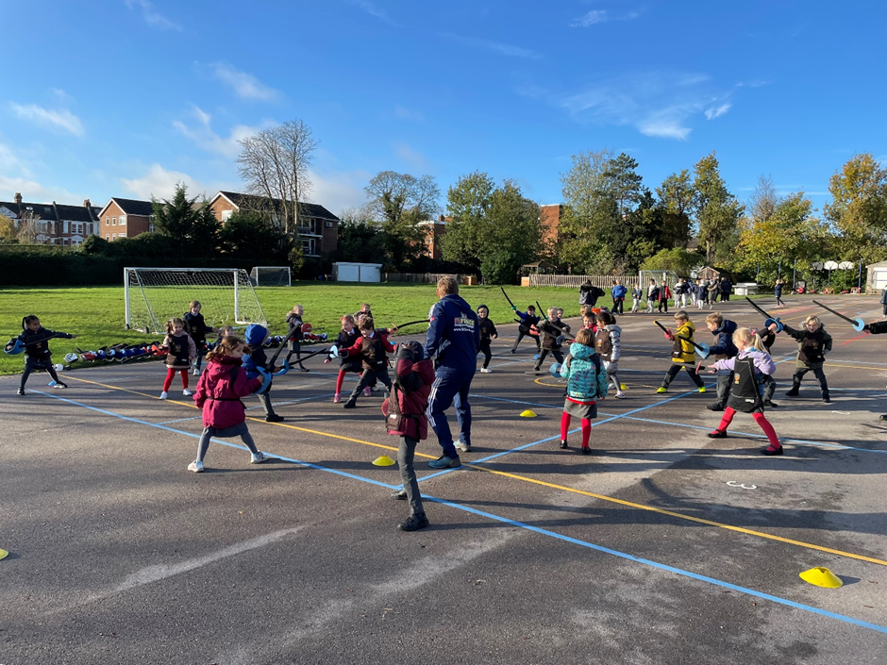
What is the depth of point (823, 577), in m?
4.383
